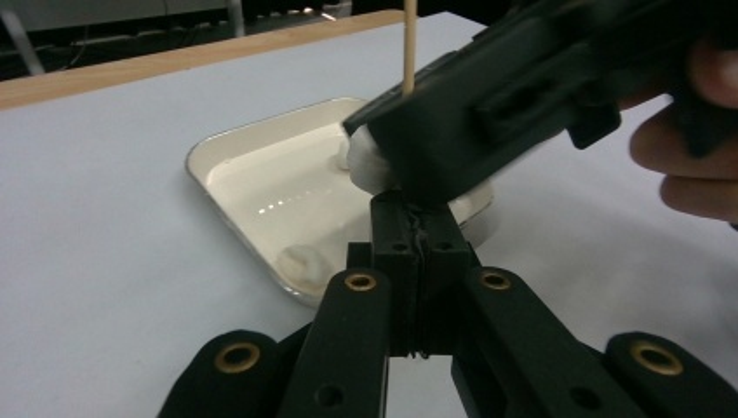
Query: What's the z-distance of the tray at (260, 187) from the camera?
Result: It's roughly 23.6cm from the lens.
Query: In this picture, how far from the camera is point (143, 150)?
Result: Somewhere near 25.3cm.
Query: Compared with point (286, 319), is point (136, 136) farther from the camera? Reply YES or NO.
Result: YES
